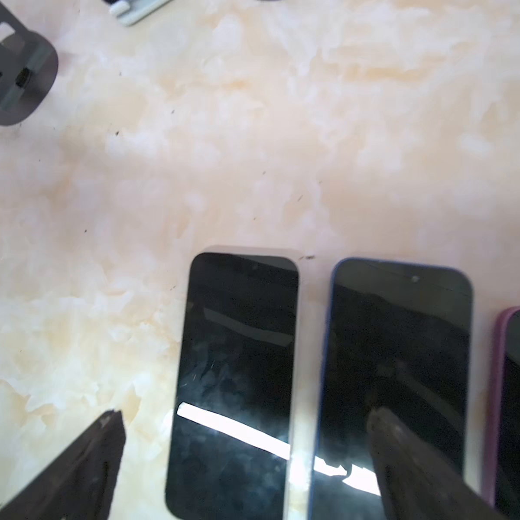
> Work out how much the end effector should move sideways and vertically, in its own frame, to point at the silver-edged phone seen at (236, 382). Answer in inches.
Aligning the claw with the silver-edged phone seen at (236, 382) in the gripper's frame takes 0.1 inches left and 2.0 inches down.
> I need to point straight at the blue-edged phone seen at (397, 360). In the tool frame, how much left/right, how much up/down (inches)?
The in-plane displacement from the gripper axis to the blue-edged phone seen at (397, 360) amounts to 3.3 inches right and 1.1 inches down.
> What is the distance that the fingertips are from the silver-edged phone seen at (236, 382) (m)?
Measured from the fingertips, the silver-edged phone seen at (236, 382) is 0.082 metres away.
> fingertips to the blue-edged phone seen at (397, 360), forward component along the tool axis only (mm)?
In the gripper's forward direction, the gap from the tips to the blue-edged phone seen at (397, 360) measures 54 millimetres.
